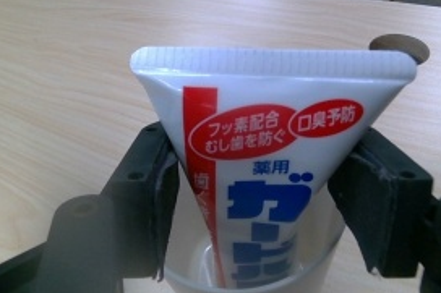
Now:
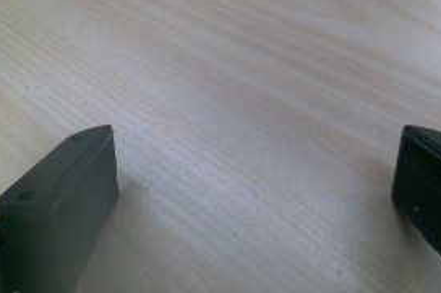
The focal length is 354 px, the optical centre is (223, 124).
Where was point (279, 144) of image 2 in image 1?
out of view
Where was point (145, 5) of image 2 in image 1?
out of view
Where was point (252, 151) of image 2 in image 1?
out of view
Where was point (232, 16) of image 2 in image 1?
out of view
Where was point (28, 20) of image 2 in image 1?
out of view
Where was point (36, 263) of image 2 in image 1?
on the gripper
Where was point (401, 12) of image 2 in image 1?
out of view
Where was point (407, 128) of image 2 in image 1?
on the gripper
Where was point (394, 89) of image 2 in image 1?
out of view
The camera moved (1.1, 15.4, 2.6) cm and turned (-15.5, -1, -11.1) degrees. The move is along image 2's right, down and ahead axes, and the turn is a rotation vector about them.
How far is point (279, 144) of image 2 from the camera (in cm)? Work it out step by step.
In image 1: out of view, so can't triangulate
Estimated depth ≈ 11.4 cm
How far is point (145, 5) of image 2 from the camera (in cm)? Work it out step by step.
In image 1: out of view, so can't triangulate
Estimated depth ≈ 14.3 cm
